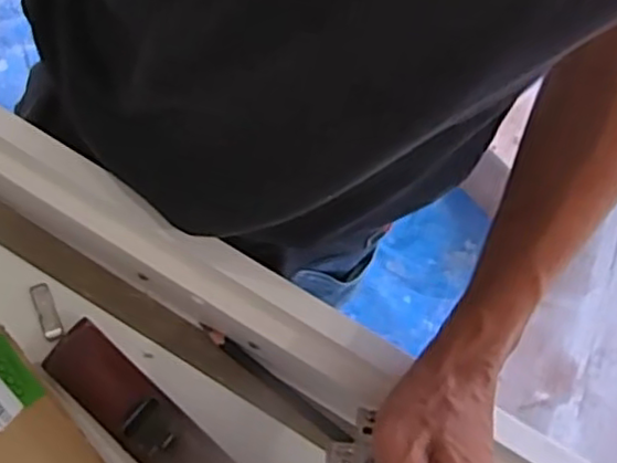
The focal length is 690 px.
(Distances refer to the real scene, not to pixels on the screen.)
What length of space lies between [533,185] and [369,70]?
0.189 metres

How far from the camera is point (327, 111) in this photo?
0.295 meters

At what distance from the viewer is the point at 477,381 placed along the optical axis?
0.414m

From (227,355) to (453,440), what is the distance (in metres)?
0.204

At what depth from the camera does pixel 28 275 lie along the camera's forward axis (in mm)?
510

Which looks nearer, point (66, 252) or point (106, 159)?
point (106, 159)

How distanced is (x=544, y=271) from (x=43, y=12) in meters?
0.314

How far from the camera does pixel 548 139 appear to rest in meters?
0.425

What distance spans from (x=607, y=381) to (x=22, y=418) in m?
1.397

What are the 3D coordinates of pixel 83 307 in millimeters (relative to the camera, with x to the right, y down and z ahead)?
(-177, 61, 518)

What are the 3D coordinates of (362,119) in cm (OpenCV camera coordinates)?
(1.9, -4.6, 29.3)

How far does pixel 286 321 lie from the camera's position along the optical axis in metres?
0.460

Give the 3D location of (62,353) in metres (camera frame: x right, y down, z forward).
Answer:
(-0.183, 0.092, 0.489)

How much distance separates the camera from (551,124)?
427mm

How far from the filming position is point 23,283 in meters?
0.508

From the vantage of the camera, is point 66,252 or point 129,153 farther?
point 66,252

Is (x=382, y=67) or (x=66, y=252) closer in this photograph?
(x=382, y=67)

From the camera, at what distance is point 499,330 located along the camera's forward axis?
413 mm

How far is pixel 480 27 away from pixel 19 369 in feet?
1.123

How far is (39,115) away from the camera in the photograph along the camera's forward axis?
1.461 ft

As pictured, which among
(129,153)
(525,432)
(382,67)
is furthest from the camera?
(525,432)

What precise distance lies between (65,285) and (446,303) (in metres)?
1.109

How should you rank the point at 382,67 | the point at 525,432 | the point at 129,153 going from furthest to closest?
the point at 525,432
the point at 129,153
the point at 382,67
